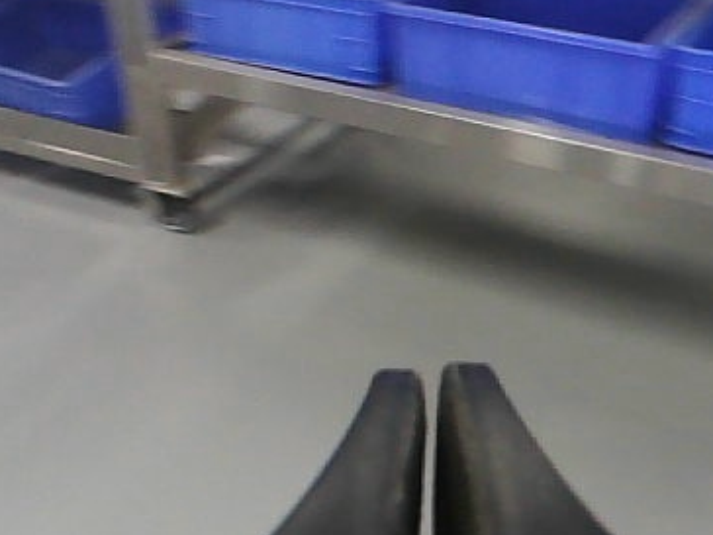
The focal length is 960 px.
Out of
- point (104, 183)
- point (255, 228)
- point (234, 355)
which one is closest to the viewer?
point (234, 355)

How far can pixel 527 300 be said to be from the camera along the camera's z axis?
1.78 metres

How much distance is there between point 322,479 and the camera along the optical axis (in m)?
0.09

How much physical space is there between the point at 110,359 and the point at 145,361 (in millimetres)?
60

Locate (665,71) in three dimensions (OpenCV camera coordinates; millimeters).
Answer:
(460, -292, 1399)

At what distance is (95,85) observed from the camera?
2.03 m

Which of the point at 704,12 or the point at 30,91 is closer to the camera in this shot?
the point at 704,12

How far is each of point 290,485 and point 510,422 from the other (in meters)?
1.37

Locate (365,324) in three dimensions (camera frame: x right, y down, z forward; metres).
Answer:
(0.016, 0.101, 1.741)

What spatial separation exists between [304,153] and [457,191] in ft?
1.32

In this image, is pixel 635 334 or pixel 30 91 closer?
pixel 635 334

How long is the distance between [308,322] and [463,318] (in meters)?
0.28

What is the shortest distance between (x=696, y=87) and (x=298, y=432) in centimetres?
79.1

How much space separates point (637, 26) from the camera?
1675 millimetres

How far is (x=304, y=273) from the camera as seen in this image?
188.4 centimetres

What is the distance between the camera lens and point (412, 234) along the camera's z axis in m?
1.99

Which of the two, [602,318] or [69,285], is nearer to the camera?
[602,318]

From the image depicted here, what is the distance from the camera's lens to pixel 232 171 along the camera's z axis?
2.25m

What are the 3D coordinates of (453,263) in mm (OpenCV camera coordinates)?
(191, -7, 1901)

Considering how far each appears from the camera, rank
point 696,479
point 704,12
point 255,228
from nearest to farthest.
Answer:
point 696,479, point 704,12, point 255,228

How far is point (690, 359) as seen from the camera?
1.62m

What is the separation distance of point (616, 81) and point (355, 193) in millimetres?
842

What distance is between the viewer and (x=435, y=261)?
1903 millimetres
